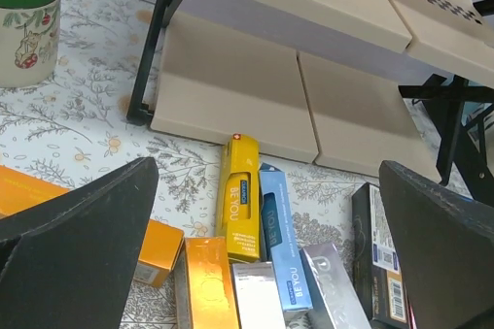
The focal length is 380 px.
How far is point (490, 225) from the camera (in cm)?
8.2
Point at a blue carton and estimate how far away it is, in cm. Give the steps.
Position in the image: (283, 253)
Edge pixels: (265, 164), (297, 317)
Size in the image = sqrt((297 - 265)^2 + (317 - 164)^2) = 156 px
Real size ≈ 17.3 cm
Depth = focal length * real size / size in the image = 380 * 17.3 / 156 = 42.1 cm
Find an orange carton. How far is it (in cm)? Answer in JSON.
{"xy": [0, 191], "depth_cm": 30.8}
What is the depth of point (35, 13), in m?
0.378
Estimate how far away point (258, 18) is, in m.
0.674
